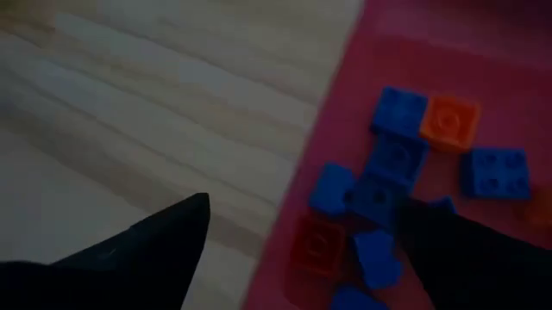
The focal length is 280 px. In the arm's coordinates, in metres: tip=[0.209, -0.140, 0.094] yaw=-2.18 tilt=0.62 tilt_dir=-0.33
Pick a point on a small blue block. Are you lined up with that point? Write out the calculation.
Small blue block: at (336, 180)
Spot straight below the gripper: (318, 211)
Offset right in the image: about 0.013 m
Offset up in the image: about 0.021 m
Image right, in the arm's axes = (cos(yaw), sin(yaw)) = (cos(-2.18), sin(-2.18)) = (-0.572, -0.820)
Image up, in the arm's axes = (-sin(yaw), cos(yaw)) = (0.820, -0.572)
Move = offset right * image right + offset up * image up = 0.013 * (-0.572, -0.820) + 0.021 * (0.820, -0.572) = (0.010, -0.023) m
New position = tip + move = (0.209, -0.140) + (0.010, -0.023) = (0.219, -0.163) m
Length of the move = sqrt(0.010^2 + (-0.023)^2) = 0.025 m
Lined up (within 0.02 m)? 0.025 >= 0.02, so no
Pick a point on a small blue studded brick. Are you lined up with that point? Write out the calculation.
Small blue studded brick: at (399, 154)
Spot straight below the gripper: (318, 211)
Offset right in the image: about 0.057 m
Offset up in the image: about 0.040 m
Image right, in the arm's axes = (cos(yaw), sin(yaw)) = (cos(-2.18), sin(-2.18)) = (-0.572, -0.820)
Image up, in the arm's axes = (-sin(yaw), cos(yaw)) = (0.820, -0.572)
Move = offset right * image right + offset up * image up = 0.057 * (-0.572, -0.820) + 0.040 * (0.820, -0.572) = (0.000, -0.070) m
New position = tip + move = (0.209, -0.140) + (0.000, -0.070) = (0.209, -0.210) m
Length of the move = sqrt(0.000^2 + (-0.070)^2) = 0.070 m
Lined up (within 0.02 m)? 0.070 >= 0.02, so no
